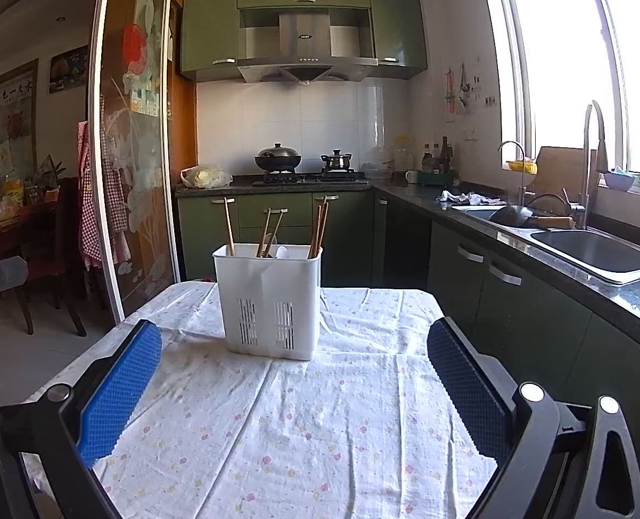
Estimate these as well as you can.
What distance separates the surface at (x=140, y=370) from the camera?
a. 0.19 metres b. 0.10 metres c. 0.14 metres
b
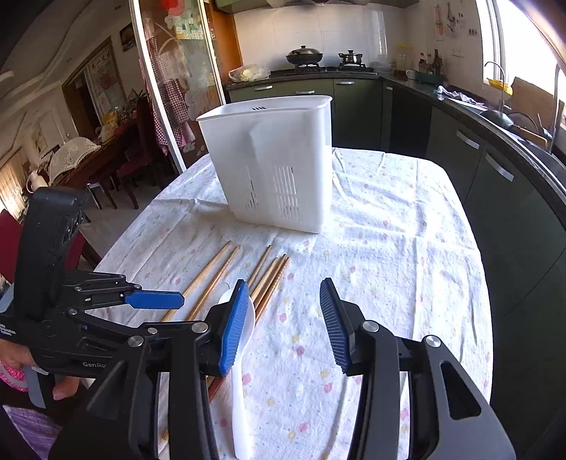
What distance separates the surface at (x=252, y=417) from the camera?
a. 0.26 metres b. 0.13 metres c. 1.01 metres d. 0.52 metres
b
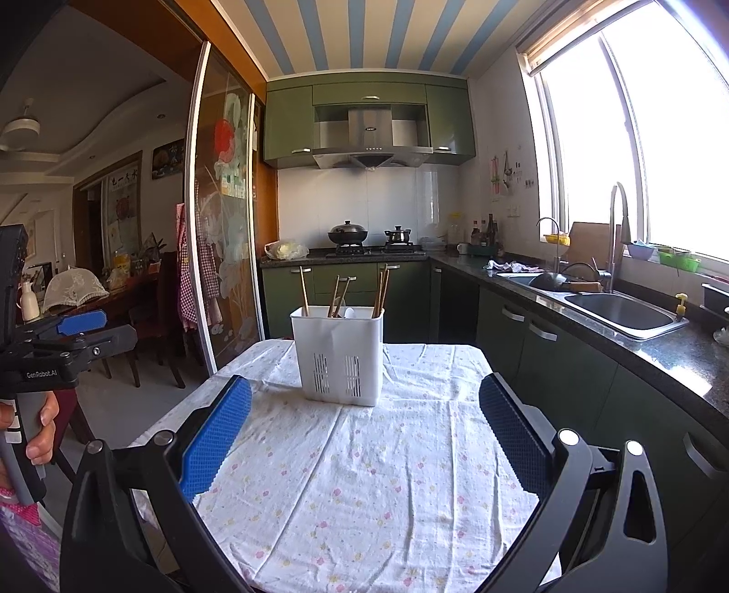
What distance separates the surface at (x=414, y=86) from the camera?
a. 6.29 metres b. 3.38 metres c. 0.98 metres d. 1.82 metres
d
